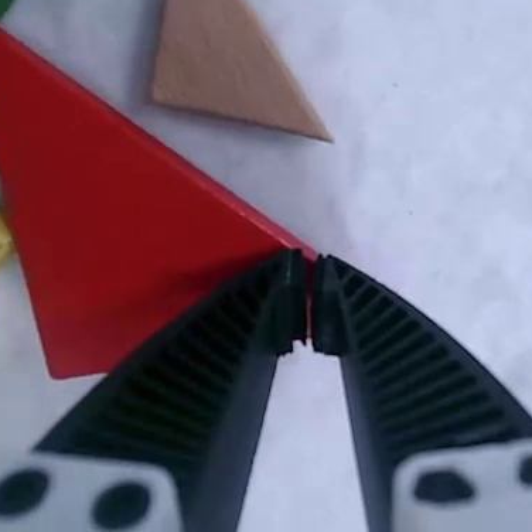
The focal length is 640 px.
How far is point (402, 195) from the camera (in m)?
0.13
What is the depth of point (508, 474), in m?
0.08
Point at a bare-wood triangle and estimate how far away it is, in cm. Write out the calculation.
Pixel: (218, 65)
Endpoints: (152, 86), (257, 20)
Span in pixels = √((257 − 152)² + (86 − 20)²) = 124 px
Physical span ≈ 2.2 cm
Distance from the camera = focal length × physical span ÷ span in pixels = 640 × 2.2 ÷ 124 = 11.4 cm
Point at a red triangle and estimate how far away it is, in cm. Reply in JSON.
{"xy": [123, 234], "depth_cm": 11.8}
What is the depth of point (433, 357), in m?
0.10
